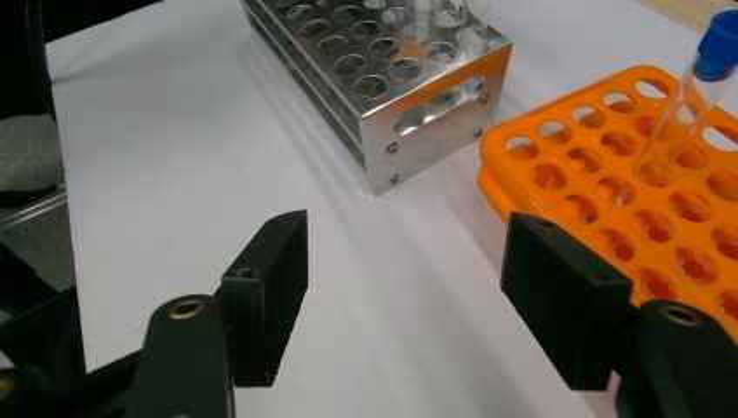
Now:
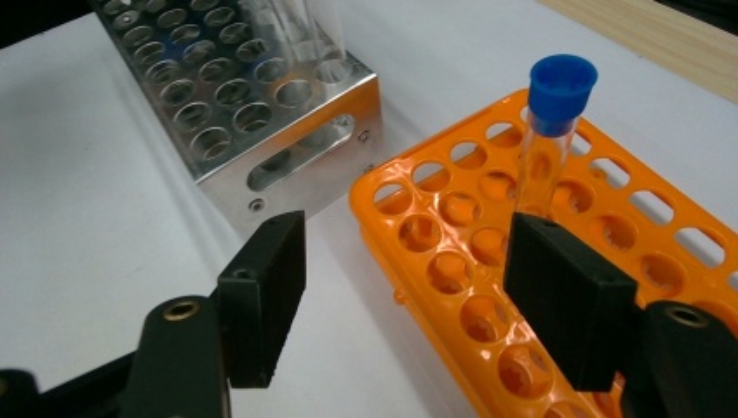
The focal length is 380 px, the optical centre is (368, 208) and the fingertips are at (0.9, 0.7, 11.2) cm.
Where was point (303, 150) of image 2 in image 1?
[433, 105]
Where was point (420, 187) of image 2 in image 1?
[546, 141]
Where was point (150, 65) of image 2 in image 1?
[303, 22]
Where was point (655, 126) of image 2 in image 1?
out of view
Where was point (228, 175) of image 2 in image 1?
[384, 115]
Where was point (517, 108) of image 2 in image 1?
[632, 81]
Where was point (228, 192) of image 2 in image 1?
[379, 131]
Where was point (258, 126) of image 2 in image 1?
[412, 76]
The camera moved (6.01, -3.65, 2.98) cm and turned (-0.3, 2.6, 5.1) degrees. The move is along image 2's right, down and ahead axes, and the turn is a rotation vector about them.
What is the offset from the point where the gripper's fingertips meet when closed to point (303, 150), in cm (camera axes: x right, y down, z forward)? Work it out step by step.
Match in image 1: (433, 105)
Lens distortion: small
Without the rotation = (433, 105) rotated by (0.3, -2.6, -5.1) degrees = (406, 99)
Parallax in x = 406 - 303 = 103 px
Pixels from centre = 406 - 368 = 38 px
Depth = (focal length * move right - pixels from centre * move ahead) / parallax = (380 * 6.01 - 38 * 2.98) / 103 = (2283.8 - 113.24) / 103 = 2170.56 / 103 = 21.1 cm
Right of the camera = (x - centre x) * depth / focal length = (303 - 368) * 21.1 / 380 = -3.6 cm
Down from the camera = (y - centre y) * depth / focal length = (150 - 208) * 21.1 / 380 = -3.2 cm
Offset = (right, down, depth) - fingertips = (-3.6, -3.2, 21.1) - (0.9, 0.7, 11.2) = (-4.5, -3.9, 9.9) cm
Between the fingers? no
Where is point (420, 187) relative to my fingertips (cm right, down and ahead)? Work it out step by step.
Match in image 1: (546, 141)
Lens distortion: small
Without the rotation = (546, 141) rotated by (0.3, -2.6, -5.1) degrees = (519, 126)
Parallax in x = 519 - 420 = 99 px
Pixels from centre = 519 - 368 = 151 px
Depth = (focal length * move right - pixels from centre * move ahead) / parallax = (380 * 6.01 - 151 * 2.98) / 99 = (2283.8 - 449.98) / 99 = 1833.82 / 99 = 18.5 cm
Right of the camera = (x - centre x) * depth / focal length = (420 - 368) * 18.5 / 380 = 2.5 cm
Down from the camera = (y - centre y) * depth / focal length = (187 - 208) * 18.5 / 380 = -1.0 cm
Offset = (right, down, depth) - fingertips = (2.5, -1.0, 18.5) - (0.9, 0.7, 11.2) = (1.6, -1.7, 7.3) cm
Between the fingers? no
